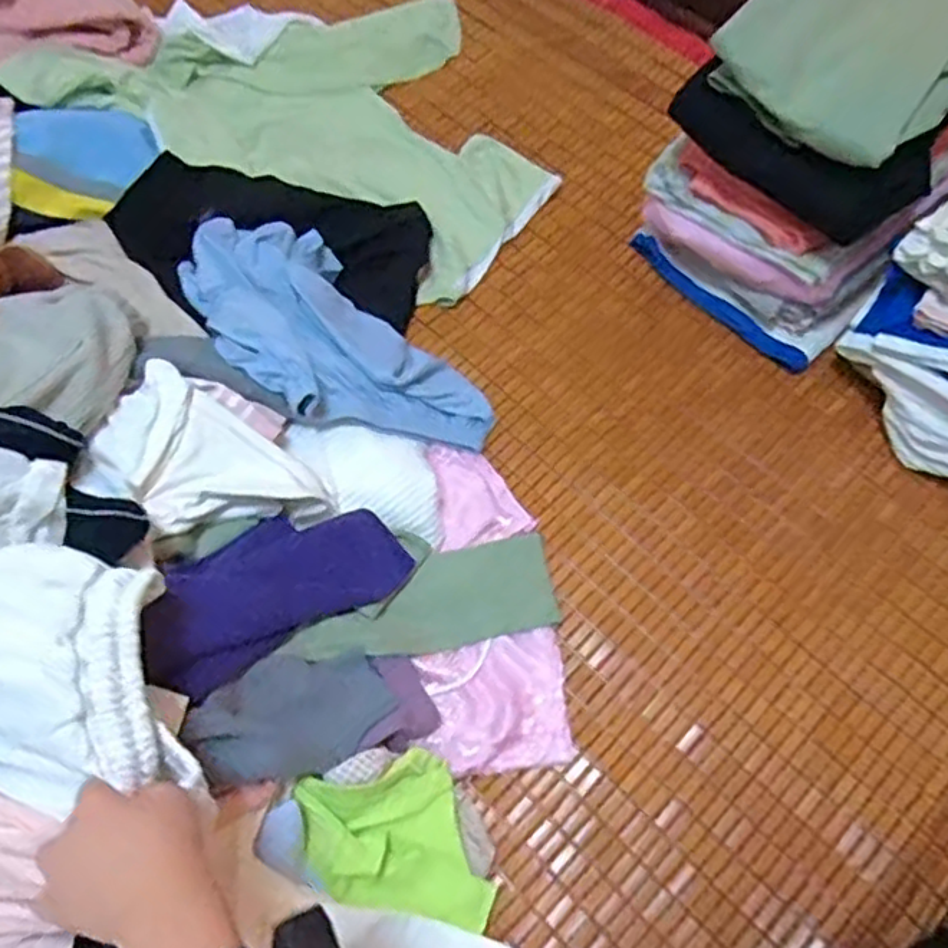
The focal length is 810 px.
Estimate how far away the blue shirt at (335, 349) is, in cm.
87.8
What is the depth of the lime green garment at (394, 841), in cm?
70.1
